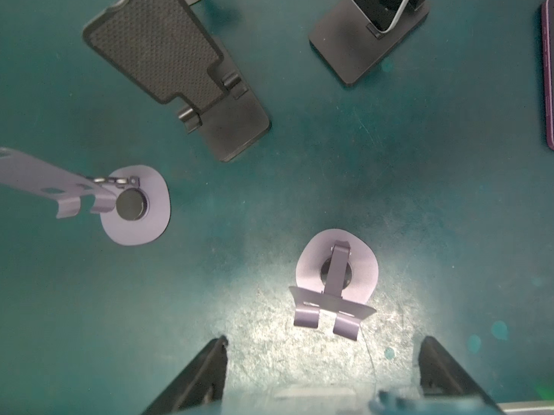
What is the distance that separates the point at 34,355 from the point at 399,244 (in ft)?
1.407

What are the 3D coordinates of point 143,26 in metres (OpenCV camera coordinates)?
(-0.088, -0.116, 0.194)

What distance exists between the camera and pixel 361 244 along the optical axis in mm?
255

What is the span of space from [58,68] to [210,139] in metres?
0.205

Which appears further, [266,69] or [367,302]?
[266,69]

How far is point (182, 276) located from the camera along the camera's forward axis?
12.00 inches

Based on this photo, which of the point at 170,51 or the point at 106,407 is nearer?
the point at 170,51

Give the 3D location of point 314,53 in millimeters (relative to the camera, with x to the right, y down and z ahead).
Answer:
(43, -155, 271)

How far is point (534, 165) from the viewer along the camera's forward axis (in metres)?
0.212

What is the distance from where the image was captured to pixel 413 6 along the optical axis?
9.24 inches

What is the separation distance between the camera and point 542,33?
8.26 inches

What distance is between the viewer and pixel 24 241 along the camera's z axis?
35.4 centimetres

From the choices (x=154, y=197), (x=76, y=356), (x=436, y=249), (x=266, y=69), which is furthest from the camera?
(x=76, y=356)

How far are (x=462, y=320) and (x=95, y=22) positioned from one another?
0.374 m

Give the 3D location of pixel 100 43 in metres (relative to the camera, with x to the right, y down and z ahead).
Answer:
(-0.115, -0.103, 0.195)

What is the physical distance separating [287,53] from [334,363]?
31.4cm

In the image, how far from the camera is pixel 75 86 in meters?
0.341

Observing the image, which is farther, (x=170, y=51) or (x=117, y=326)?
(x=117, y=326)

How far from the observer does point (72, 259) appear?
1.110ft

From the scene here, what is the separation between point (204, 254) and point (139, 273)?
0.256ft

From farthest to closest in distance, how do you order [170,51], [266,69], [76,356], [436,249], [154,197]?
1. [76,356]
2. [154,197]
3. [266,69]
4. [436,249]
5. [170,51]

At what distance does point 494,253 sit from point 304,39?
28.9 centimetres

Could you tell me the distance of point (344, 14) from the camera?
0.841 ft
